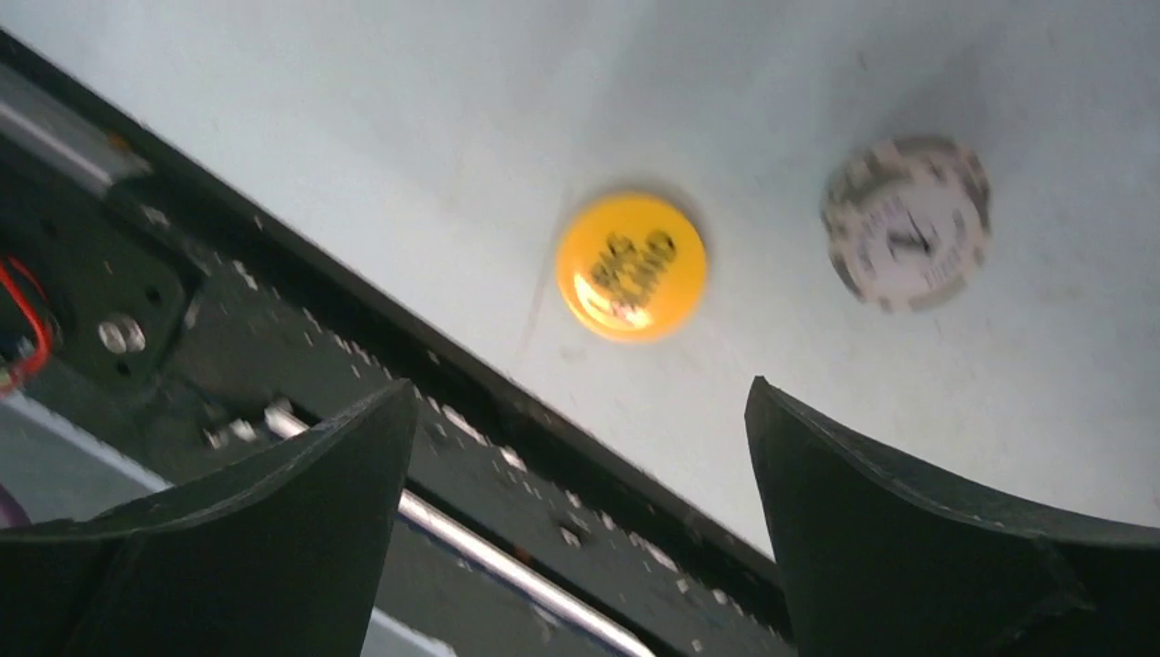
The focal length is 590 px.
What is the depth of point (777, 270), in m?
0.195
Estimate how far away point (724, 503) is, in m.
0.238
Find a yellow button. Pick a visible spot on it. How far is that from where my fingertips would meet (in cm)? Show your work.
Where the fingertips would meet: at (578, 395), depth ≈ 14.9 cm
Yellow button: at (629, 256), depth ≈ 19.4 cm
Forward = object depth - fingertip depth = 19.4 - 14.9 = 4.5 cm
Right of the fingertips ≈ 1.6 cm
Down from the fingertips ≈ -4.0 cm
Distance = sqrt(forward^2 + right^2 + down^2) = sqrt(4.5^2 + 1.6^2 + (-4.0)^2) = 6.2 cm
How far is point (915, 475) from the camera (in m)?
0.088
